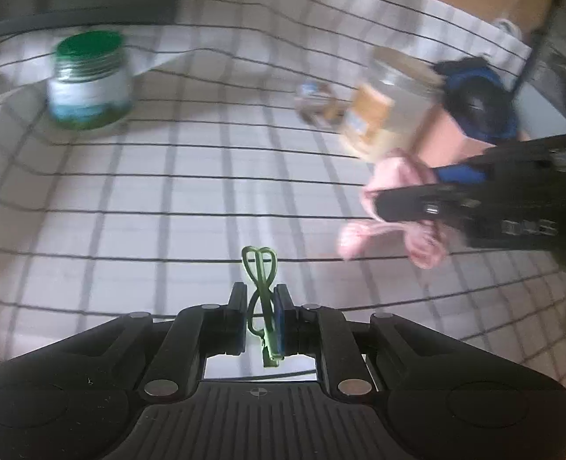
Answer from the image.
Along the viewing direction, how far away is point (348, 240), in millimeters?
~226 millimeters
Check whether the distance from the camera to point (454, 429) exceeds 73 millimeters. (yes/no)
no
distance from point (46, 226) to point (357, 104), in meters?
~0.285 meters
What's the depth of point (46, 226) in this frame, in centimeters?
~18.5 centimeters
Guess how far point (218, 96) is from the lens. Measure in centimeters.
~33.2 centimeters
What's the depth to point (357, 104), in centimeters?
~28.8 centimeters
